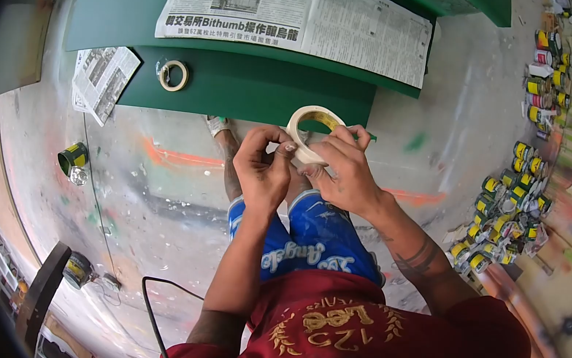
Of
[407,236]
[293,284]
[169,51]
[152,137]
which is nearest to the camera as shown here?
[407,236]

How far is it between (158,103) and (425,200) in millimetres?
1750

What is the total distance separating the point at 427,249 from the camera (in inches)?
12.99

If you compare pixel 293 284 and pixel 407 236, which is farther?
pixel 293 284

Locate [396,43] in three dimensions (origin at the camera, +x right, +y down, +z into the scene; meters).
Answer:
(0.252, -0.315, 0.404)

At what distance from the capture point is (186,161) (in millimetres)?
1158

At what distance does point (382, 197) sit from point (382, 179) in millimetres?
1130

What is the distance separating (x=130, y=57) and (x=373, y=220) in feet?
2.832

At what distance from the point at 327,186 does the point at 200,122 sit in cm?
94.4

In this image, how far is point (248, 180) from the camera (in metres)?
0.312

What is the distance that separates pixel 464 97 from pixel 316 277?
57.91 inches

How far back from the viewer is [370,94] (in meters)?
0.665

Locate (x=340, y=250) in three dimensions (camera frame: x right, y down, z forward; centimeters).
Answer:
(12.9, 17.4, 51.5)

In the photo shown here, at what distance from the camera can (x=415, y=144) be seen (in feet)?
3.989

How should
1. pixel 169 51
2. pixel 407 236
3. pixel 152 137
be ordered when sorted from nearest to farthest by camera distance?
pixel 407 236, pixel 169 51, pixel 152 137

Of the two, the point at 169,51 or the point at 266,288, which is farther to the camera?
the point at 169,51

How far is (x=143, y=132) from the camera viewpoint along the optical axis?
1063 mm

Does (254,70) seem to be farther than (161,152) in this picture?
No

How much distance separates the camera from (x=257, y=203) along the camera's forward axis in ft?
1.044

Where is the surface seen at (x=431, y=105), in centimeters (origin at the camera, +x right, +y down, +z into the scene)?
(87.6, -43.7, 109.1)

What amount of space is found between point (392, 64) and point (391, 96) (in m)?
0.741

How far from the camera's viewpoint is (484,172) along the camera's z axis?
1.345 meters

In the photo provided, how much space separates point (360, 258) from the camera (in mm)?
511
